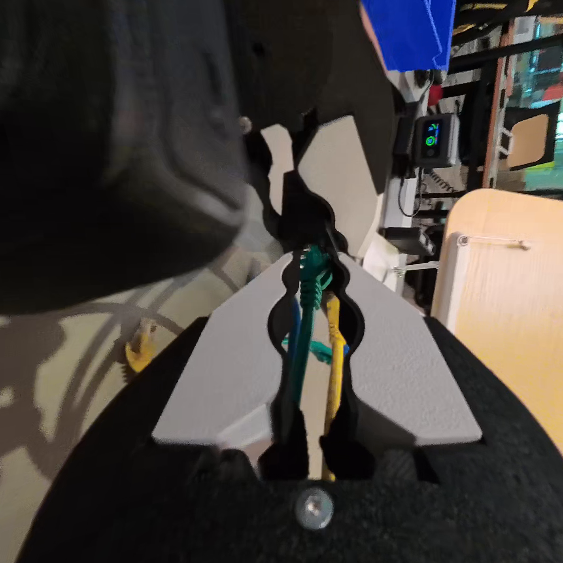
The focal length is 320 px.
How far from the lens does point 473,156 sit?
2.105 metres

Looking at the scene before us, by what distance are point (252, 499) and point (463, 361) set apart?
0.057 metres

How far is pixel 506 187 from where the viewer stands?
171.65 inches

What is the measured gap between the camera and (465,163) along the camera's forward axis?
262.3 centimetres

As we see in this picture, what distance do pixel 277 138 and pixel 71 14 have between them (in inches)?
10.26

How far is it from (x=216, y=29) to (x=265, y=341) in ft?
0.214

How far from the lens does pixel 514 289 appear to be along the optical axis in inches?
14.09

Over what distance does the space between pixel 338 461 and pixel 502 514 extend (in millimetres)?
104

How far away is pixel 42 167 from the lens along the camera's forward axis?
0.103 feet

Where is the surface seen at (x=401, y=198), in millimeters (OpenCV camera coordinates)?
(221, -149, 558)

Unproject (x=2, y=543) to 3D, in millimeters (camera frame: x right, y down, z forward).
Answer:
(-124, 119, 158)

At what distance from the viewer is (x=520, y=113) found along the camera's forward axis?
226.8cm

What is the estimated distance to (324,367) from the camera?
39.1cm

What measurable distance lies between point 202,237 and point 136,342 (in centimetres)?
17.7

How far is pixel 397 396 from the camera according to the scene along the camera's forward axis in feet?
0.223

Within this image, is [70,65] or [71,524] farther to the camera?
[71,524]

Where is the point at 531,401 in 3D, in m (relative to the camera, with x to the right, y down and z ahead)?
(0.303, 0.145, 0.347)

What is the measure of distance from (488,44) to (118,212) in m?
5.825

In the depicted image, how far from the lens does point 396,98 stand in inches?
19.52
